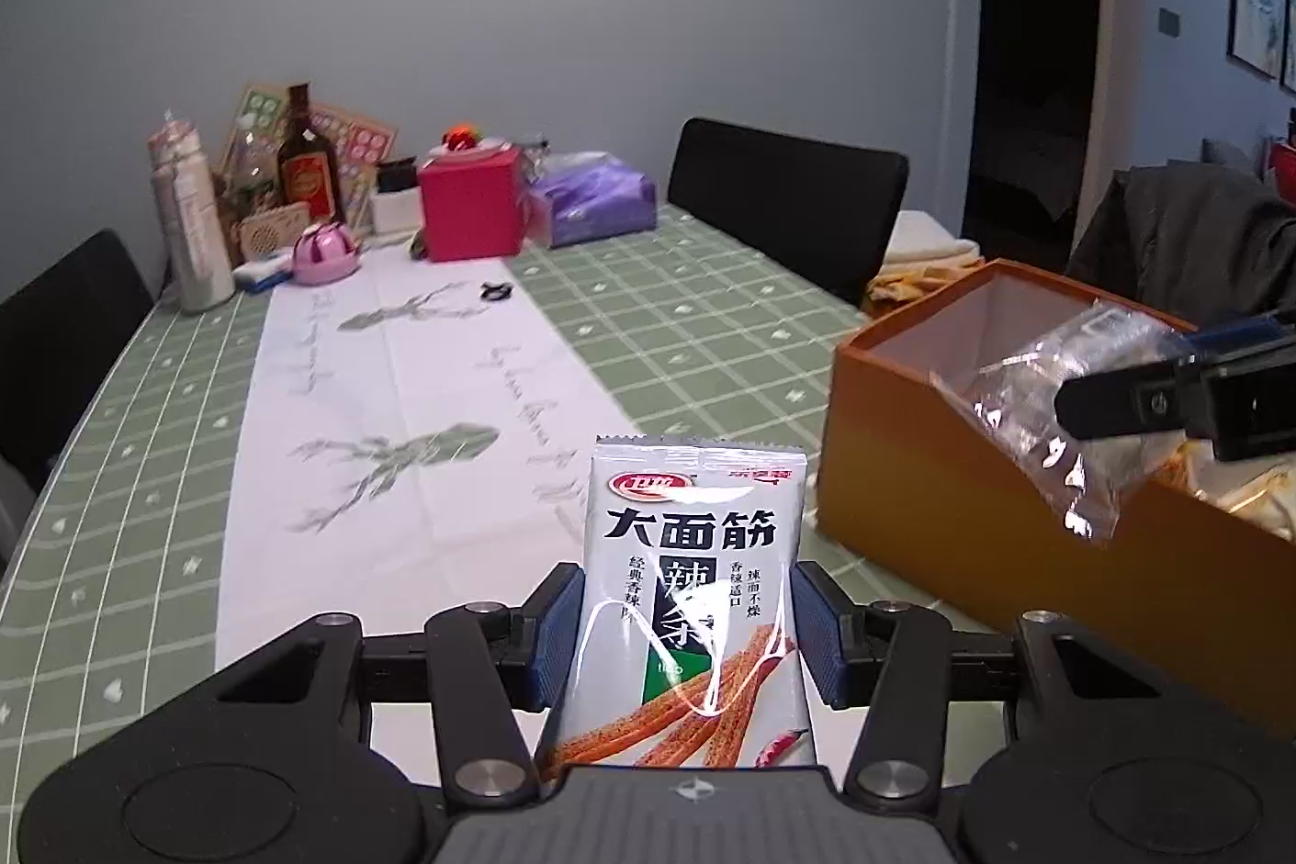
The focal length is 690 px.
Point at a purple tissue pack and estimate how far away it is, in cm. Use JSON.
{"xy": [601, 198], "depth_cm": 82.3}
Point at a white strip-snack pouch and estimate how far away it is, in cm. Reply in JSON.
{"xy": [688, 675], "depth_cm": 13.6}
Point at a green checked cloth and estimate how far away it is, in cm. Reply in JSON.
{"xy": [703, 339], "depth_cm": 59.8}
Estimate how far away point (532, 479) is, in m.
0.425
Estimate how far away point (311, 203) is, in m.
0.885
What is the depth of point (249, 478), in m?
0.419
